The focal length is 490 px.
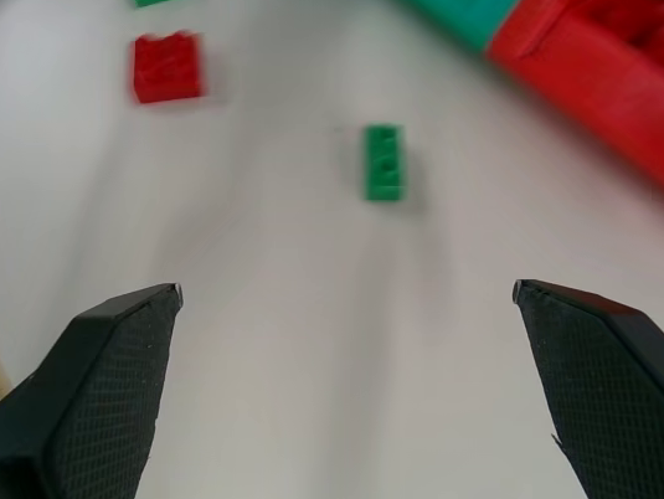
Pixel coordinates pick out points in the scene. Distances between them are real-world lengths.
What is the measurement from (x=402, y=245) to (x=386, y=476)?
8.5 centimetres

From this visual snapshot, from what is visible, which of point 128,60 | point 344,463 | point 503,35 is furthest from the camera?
point 128,60

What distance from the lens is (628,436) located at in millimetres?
67

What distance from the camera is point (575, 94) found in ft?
0.63

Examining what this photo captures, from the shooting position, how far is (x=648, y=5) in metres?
0.20

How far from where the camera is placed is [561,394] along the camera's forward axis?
0.09 metres

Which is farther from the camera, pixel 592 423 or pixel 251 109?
pixel 251 109

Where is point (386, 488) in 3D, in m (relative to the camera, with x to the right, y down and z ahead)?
(0.017, 0.075, 0.151)

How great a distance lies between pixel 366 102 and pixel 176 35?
9.4 centimetres

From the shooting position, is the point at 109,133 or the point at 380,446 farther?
the point at 109,133

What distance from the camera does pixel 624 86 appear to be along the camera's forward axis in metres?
0.18

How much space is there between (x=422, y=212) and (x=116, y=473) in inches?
6.13

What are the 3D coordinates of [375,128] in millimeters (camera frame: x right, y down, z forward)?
(19, -52, 213)

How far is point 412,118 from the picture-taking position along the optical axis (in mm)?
225

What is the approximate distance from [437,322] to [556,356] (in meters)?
0.09

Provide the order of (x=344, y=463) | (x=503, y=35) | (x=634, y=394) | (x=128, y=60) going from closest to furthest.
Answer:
(x=634, y=394) < (x=344, y=463) < (x=503, y=35) < (x=128, y=60)

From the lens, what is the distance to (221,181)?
210 mm

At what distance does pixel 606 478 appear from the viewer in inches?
2.81

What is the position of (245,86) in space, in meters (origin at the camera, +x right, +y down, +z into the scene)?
(-0.042, -0.079, 0.238)

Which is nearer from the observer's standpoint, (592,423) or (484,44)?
(592,423)

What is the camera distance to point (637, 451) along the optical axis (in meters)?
0.07

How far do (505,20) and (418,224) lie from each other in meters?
0.09
